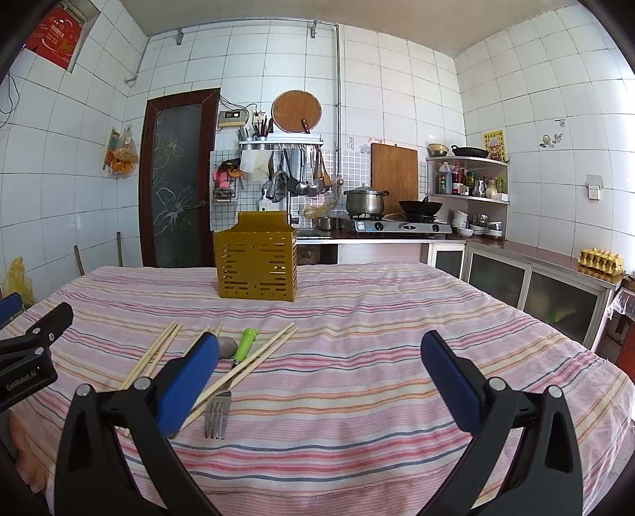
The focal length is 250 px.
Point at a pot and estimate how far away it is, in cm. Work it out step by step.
Location: (364, 201)
Edge pixels: (346, 199), (383, 201)
Apparent size = sqrt((383 - 346)**2 + (201 - 199)**2) = 37 px
Physical size ~ 23.0 cm
Depth = focal length * physical size / apparent size = 250 * 23.0 / 37 = 155.4 cm
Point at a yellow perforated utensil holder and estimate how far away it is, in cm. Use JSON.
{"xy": [256, 257], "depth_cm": 44.0}
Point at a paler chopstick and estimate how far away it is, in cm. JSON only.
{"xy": [166, 332], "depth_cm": 30.2}
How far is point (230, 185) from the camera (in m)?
1.613
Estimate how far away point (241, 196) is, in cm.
165.8
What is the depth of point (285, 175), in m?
1.573
